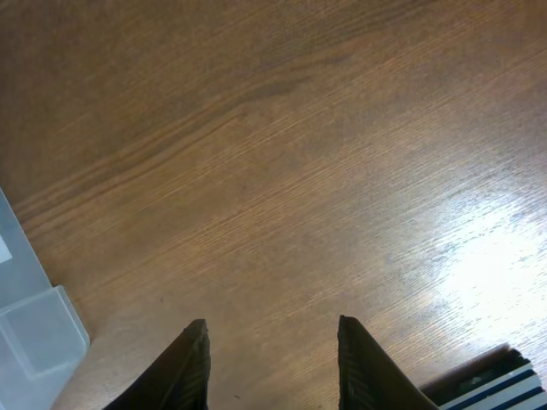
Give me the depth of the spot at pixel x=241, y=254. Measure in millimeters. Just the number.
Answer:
339
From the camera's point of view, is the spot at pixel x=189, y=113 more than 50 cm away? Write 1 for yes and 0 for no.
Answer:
0
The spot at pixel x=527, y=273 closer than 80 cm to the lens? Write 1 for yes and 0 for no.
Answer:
1
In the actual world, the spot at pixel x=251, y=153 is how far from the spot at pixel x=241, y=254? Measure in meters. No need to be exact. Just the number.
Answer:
0.09
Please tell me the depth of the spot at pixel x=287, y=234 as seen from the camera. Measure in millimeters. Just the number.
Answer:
337
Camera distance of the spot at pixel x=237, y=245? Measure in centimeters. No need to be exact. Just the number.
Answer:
34
